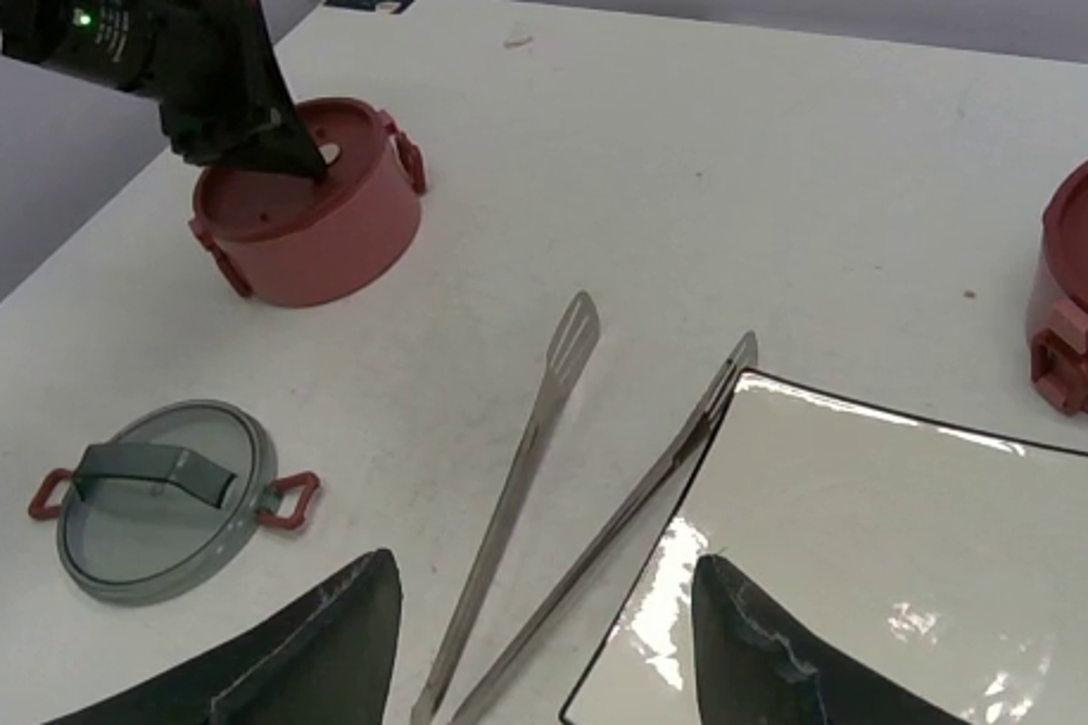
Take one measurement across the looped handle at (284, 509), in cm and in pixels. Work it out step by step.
Physical size: about 3.7 cm
Endpoints: (275, 529), (301, 473)
Size in the image = sqrt((301 - 275)^2 + (529 - 473)^2) = 62 px
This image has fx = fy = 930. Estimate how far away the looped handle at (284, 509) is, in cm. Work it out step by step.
Distance from the camera = focal length * physical size / size in the image = 930 * 3.7 / 62 = 55.5 cm
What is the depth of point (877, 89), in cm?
64.1
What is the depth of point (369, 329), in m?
0.634
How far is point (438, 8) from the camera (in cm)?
86.2
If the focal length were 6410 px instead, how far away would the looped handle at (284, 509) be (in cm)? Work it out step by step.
Distance from the camera = focal length * physical size / size in the image = 6410 * 3.7 / 62 = 382.5 cm
